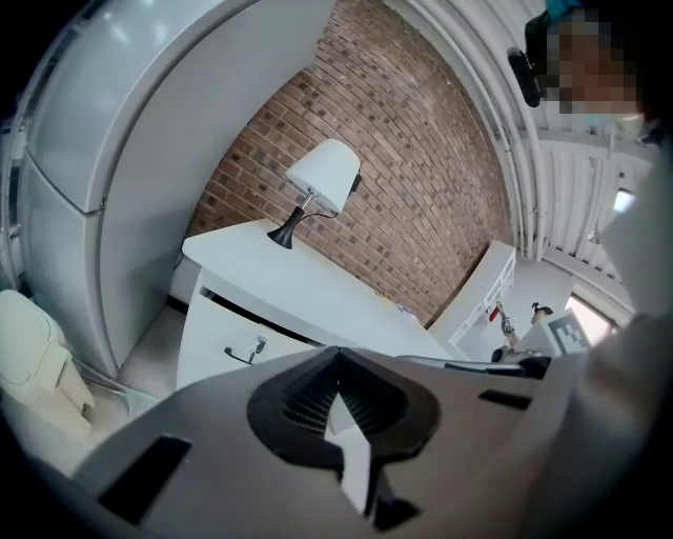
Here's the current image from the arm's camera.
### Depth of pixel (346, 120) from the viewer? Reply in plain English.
It's roughly 64.2 cm from the lens.

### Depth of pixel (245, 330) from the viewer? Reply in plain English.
It's roughly 27.6 cm from the lens.

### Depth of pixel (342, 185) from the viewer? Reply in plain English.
It's roughly 44.1 cm from the lens.

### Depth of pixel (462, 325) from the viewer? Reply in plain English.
It's roughly 127.1 cm from the lens.

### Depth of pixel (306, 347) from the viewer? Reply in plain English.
It's roughly 32.9 cm from the lens.

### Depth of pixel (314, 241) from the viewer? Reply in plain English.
It's roughly 86.2 cm from the lens.

